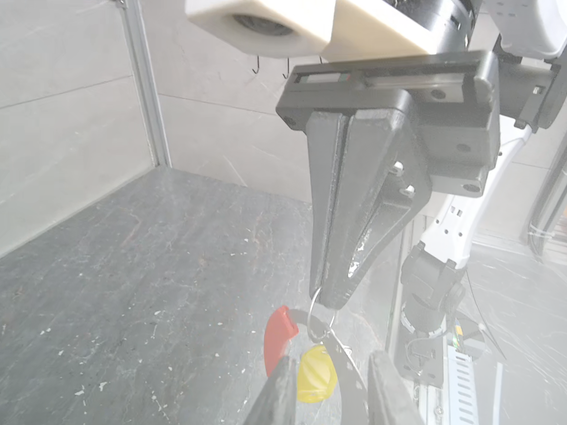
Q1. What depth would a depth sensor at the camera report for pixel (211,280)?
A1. Estimated at 23.6in.

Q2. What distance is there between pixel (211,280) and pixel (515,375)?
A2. Around 20.4in.

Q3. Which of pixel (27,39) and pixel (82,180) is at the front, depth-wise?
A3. The nearer one is pixel (27,39).

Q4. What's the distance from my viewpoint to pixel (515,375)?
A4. Roughly 16.6in.

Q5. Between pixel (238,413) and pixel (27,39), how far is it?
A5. Best guess: 28.2in.

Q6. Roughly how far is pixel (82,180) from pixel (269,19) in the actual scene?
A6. Close to 33.4in.

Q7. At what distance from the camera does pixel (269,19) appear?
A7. The depth is 3.3in.

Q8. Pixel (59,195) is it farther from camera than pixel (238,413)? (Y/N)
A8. Y

